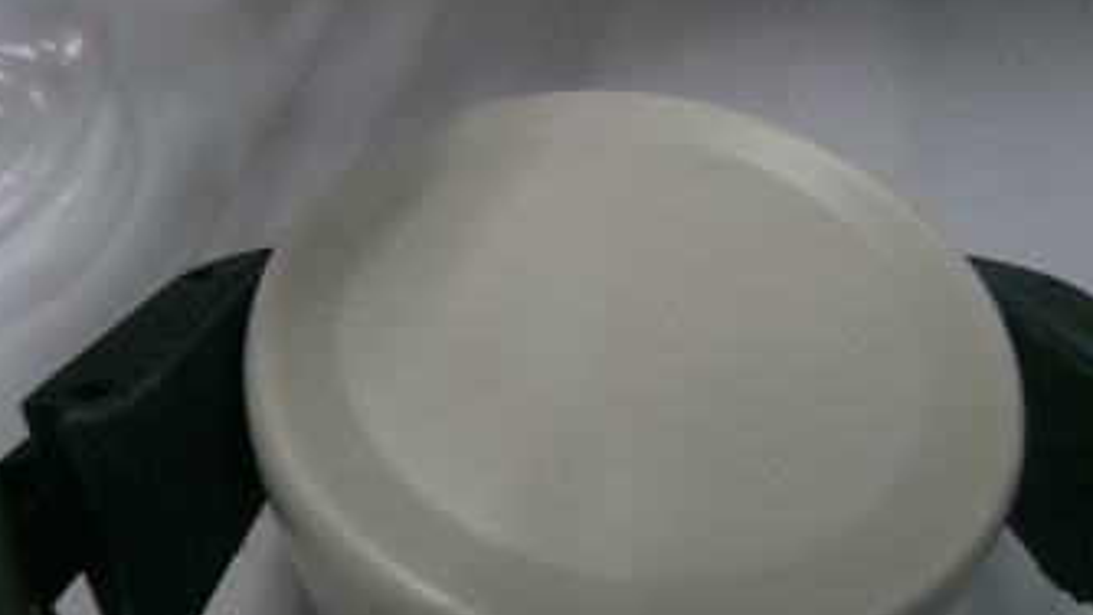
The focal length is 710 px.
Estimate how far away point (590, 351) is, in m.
0.077
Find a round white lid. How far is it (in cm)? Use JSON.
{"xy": [633, 404], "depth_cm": 7.4}
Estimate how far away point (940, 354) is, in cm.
7.7
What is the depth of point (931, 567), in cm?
6.3
